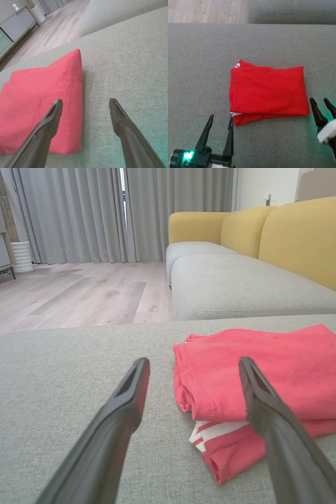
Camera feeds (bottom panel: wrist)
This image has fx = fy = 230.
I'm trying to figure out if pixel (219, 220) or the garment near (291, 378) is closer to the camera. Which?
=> I'd say the garment near (291, 378).
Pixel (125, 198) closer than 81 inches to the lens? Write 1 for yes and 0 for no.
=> 0
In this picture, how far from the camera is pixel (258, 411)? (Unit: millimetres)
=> It's roughly 76 millimetres from the lens.
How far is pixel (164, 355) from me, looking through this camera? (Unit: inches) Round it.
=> I'd estimate 13 inches.
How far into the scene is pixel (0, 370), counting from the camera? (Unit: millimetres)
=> 322 millimetres, roughly.
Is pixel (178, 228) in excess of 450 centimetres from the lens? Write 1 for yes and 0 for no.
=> 0
